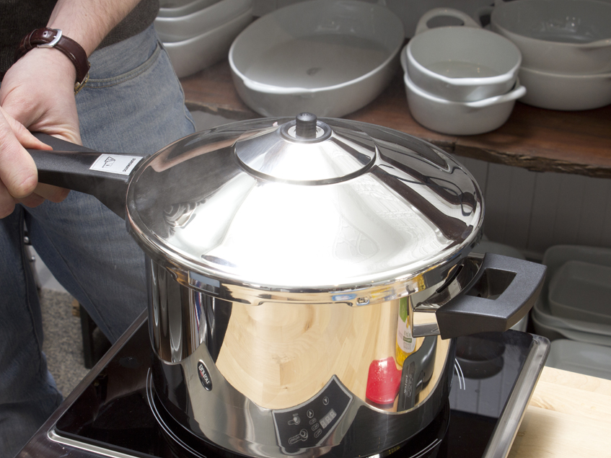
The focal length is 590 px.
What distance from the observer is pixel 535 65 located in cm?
114

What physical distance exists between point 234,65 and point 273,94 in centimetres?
14

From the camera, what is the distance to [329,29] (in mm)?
1411

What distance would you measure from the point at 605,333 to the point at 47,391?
3.74ft

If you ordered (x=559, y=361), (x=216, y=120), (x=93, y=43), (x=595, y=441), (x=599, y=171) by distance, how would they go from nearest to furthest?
(x=595, y=441) < (x=93, y=43) < (x=599, y=171) < (x=559, y=361) < (x=216, y=120)

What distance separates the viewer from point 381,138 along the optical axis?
50 centimetres

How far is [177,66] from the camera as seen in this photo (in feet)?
4.26

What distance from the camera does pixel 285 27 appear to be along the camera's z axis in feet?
4.57

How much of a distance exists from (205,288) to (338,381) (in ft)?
0.38

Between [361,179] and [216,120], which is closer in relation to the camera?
[361,179]

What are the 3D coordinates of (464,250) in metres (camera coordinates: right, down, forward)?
(0.11, 0.01, 0.41)

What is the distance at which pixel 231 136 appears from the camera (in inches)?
19.4

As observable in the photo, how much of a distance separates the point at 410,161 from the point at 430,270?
12 centimetres

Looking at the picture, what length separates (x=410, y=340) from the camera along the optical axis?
0.42m

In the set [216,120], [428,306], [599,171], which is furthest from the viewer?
[216,120]

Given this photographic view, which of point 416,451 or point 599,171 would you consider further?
point 599,171

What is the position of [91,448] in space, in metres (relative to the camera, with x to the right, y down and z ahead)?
(-0.17, 0.17, 0.46)

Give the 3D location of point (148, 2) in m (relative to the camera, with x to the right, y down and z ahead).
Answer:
(-0.21, -0.31, 0.80)

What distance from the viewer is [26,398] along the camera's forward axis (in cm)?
85

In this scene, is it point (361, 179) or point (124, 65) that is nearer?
point (361, 179)

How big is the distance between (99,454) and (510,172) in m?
1.39

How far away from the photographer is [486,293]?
1.57 feet

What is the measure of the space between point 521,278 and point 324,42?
1.06 metres
